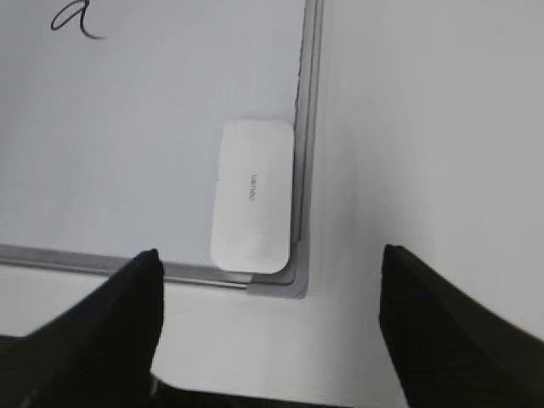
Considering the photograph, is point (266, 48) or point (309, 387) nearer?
point (309, 387)

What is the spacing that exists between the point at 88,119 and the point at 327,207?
0.239m

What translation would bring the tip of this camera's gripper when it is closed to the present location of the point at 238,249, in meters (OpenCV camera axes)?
(-0.026, 0.021, 0.199)

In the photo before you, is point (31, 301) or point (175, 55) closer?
point (31, 301)

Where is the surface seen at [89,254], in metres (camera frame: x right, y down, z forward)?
(-0.155, 0.056, 0.354)

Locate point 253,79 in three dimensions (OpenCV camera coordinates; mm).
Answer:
(-19, -105, 401)

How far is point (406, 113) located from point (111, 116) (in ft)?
0.906

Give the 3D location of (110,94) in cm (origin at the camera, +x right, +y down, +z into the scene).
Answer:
(-15.7, -9.0, 40.5)

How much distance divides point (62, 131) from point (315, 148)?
238 millimetres

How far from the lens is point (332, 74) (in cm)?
40.4

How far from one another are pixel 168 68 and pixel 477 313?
0.384 metres

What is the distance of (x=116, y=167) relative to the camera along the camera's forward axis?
0.380 metres

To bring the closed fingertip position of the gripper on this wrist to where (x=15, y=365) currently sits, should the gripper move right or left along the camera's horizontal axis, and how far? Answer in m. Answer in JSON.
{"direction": "left", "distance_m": 0.040}

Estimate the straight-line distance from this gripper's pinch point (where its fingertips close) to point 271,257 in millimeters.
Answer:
198

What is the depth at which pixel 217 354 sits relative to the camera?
33.0cm

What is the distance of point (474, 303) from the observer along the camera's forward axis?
0.089 metres

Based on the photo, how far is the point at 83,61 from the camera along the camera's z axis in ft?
1.374

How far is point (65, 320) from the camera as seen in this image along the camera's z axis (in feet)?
0.267

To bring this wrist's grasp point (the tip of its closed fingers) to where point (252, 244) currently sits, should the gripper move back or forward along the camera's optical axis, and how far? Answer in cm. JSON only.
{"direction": "forward", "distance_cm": 20.0}

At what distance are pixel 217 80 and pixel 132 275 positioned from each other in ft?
1.083

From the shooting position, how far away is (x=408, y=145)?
0.375 metres

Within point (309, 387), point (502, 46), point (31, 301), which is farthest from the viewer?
point (502, 46)

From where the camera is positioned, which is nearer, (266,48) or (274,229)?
(274,229)

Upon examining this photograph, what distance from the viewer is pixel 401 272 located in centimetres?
10.3

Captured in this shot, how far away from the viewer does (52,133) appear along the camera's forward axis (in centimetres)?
39.4

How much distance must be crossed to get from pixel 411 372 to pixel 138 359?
0.065m

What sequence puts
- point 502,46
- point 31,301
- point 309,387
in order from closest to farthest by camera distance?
point 309,387, point 31,301, point 502,46
